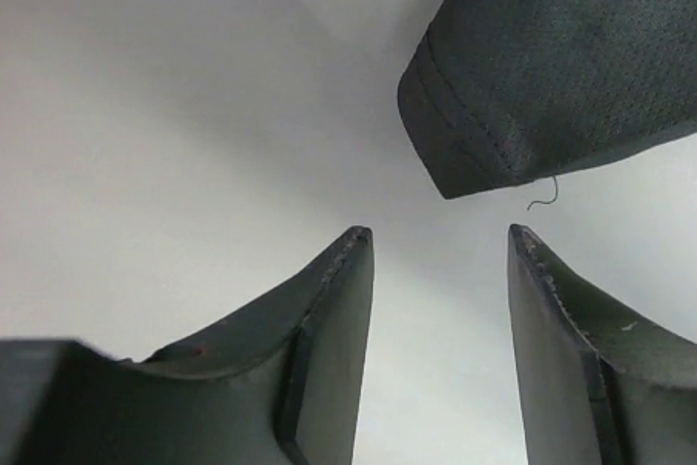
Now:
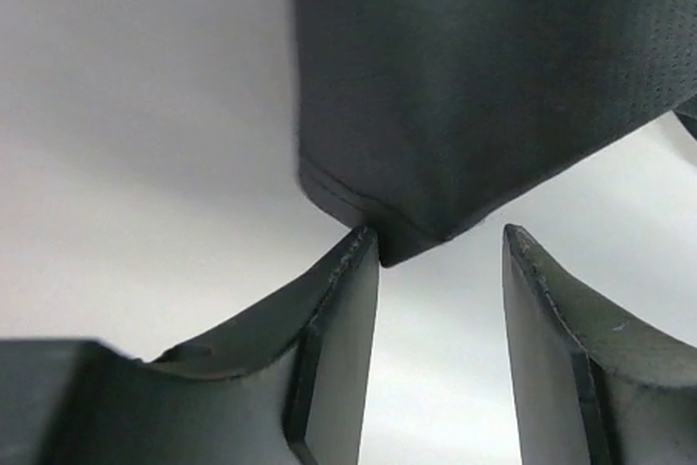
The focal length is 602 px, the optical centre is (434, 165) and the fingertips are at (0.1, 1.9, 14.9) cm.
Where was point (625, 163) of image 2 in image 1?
out of view
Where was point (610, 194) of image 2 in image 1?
[694, 201]
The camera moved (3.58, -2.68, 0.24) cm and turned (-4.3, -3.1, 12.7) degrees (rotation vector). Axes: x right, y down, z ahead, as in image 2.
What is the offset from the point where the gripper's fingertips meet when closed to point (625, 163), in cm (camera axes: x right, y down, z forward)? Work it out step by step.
Same point in image 1: out of view, so can't triangulate
Depth by eye ≈ 15.1 cm
Right of the camera = (x - centre x) · depth / focal length = (625 - 434) · 15.1 / 602 = 4.8 cm
Down from the camera = (y - centre y) · depth / focal length = (163 - 165) · 15.1 / 602 = -0.1 cm
Offset = (right, down, depth) - fingertips = (4.8, -0.1, 15.1) - (0.1, 1.9, 14.9) = (4.7, -2.0, 0.2) cm
Would closing now pinch that exact spot? no
